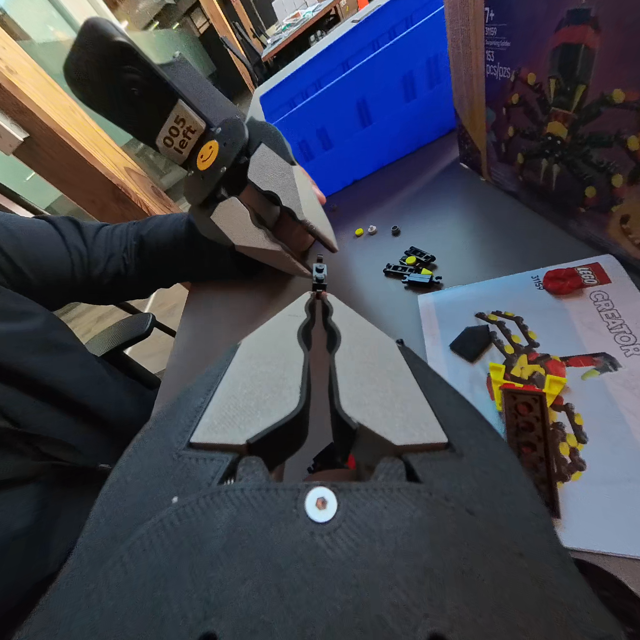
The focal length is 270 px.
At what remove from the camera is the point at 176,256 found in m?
0.347

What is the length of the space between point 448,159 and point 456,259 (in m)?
0.142

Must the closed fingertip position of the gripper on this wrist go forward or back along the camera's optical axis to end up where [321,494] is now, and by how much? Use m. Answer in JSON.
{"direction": "back", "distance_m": 0.101}

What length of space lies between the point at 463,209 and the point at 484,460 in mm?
223

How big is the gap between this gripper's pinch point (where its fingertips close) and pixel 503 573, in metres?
0.127

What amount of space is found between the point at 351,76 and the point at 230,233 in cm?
20.0

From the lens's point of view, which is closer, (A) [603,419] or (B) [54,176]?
(A) [603,419]

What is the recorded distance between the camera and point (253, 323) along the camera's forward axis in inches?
10.98

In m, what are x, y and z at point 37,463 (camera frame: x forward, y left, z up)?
(0.274, 0.288, -0.146)

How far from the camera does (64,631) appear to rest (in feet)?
0.120

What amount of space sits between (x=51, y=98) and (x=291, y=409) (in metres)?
1.185

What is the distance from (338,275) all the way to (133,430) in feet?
1.193

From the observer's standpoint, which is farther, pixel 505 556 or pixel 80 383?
pixel 80 383

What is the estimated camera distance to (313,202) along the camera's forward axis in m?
0.166

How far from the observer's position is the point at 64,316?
3.186 meters

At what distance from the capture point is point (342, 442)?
0.075 meters

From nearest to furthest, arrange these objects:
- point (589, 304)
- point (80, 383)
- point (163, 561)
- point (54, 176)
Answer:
point (163, 561)
point (589, 304)
point (80, 383)
point (54, 176)

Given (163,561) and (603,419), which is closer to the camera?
(163,561)

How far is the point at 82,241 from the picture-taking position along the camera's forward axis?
0.350 meters

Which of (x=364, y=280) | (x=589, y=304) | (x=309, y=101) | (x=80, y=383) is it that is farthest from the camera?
(x=80, y=383)

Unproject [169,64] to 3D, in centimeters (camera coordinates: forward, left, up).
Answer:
(89.7, 50.2, 85.3)

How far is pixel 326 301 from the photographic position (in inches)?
4.91

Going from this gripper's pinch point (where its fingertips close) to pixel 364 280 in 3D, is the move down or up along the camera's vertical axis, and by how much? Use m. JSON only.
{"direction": "up", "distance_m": 0.021}

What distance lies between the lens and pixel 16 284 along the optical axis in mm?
315

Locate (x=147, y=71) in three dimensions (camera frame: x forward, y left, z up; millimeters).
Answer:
(164, 105, 151)

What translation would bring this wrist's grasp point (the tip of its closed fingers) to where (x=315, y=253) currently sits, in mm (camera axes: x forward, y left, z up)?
(141, 4, 59)

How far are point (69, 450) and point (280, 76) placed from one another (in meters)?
1.730
